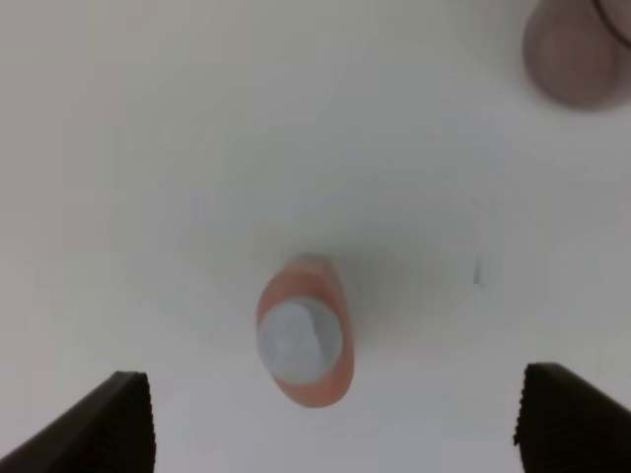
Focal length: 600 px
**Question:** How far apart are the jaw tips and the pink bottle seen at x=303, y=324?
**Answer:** ~6.8 centimetres

